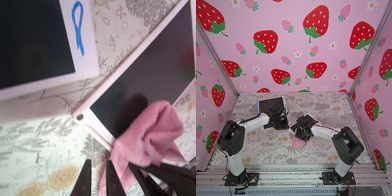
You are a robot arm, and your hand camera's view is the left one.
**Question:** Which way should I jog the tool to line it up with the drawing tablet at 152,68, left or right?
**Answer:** Right.

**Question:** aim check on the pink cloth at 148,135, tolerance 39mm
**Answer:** No.

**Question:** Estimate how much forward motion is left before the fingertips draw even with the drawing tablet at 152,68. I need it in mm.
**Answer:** About 106mm.

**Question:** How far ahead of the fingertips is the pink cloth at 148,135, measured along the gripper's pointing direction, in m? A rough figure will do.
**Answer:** About 0.06m.

